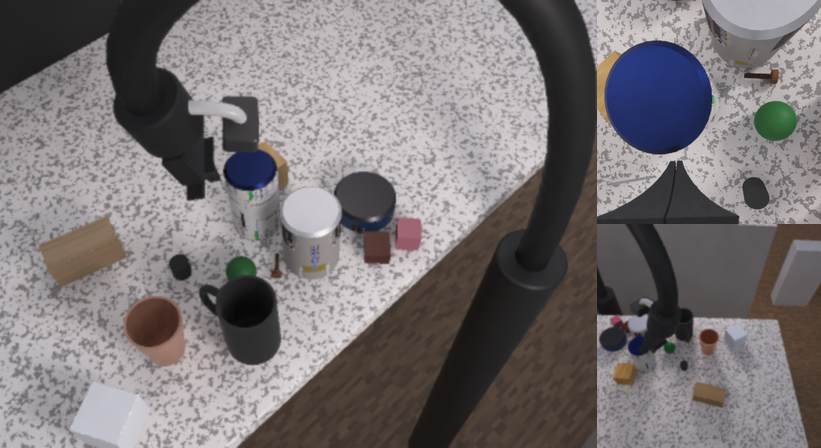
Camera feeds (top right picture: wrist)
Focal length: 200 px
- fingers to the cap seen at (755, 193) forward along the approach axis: 6.2 centimeters
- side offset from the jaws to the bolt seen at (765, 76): right by 8.7 centimeters
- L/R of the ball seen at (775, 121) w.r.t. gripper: right
